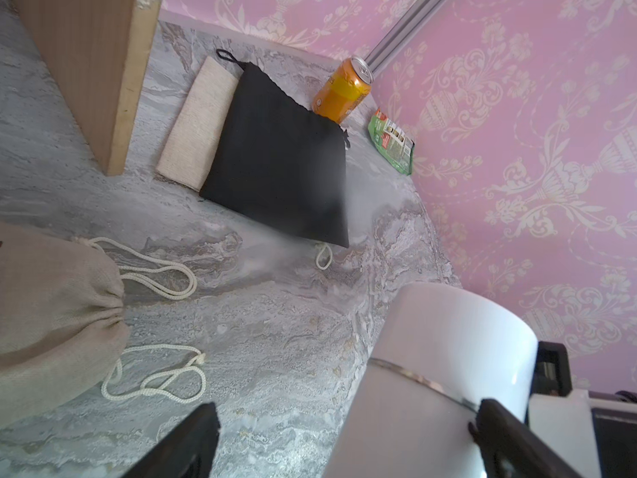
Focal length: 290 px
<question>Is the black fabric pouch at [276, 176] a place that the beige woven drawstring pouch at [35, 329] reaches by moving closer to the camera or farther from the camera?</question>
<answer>farther</answer>
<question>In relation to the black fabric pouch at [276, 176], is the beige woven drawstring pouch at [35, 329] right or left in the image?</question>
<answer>left</answer>
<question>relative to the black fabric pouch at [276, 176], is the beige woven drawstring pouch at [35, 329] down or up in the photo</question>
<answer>down</answer>
